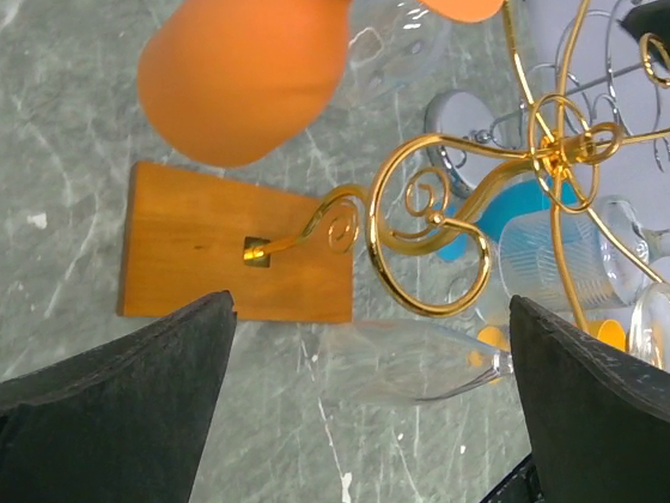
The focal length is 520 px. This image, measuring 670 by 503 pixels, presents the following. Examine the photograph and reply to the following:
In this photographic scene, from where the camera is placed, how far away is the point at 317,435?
502mm

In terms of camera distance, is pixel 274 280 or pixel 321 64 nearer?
pixel 321 64

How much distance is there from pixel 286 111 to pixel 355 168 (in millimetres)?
349

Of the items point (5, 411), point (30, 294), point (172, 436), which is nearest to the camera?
point (5, 411)

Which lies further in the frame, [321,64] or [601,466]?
[321,64]

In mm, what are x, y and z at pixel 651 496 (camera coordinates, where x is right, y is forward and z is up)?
(43, 65, -33)

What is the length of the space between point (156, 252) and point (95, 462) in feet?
1.141

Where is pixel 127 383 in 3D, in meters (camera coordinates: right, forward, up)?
(-0.036, 0.095, -0.023)

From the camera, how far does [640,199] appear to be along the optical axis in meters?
0.819

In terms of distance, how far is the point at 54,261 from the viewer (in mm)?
393

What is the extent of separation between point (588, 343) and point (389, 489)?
0.502 meters

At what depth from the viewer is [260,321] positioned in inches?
18.99

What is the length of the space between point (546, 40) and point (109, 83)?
754 millimetres

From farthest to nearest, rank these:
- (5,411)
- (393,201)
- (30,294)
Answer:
(393,201) → (30,294) → (5,411)

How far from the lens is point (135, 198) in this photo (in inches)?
16.28

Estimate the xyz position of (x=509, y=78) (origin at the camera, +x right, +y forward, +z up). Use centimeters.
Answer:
(27.6, 78.8, 27.4)

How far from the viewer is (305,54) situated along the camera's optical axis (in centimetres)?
21.0

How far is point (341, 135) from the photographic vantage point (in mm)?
567

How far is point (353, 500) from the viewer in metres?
0.517

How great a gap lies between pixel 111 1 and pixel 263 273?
10.11 inches

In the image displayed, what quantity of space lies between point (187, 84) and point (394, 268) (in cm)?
39.2

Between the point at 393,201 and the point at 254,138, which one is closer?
the point at 254,138

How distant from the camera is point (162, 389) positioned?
108mm
